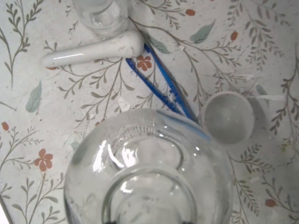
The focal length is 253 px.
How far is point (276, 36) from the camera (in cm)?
25.6
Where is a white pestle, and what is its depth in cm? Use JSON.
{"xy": [94, 53], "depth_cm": 23.9}
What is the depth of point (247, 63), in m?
0.25
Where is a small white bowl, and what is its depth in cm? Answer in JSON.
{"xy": [228, 117], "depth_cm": 22.6}
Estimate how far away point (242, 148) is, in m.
0.25
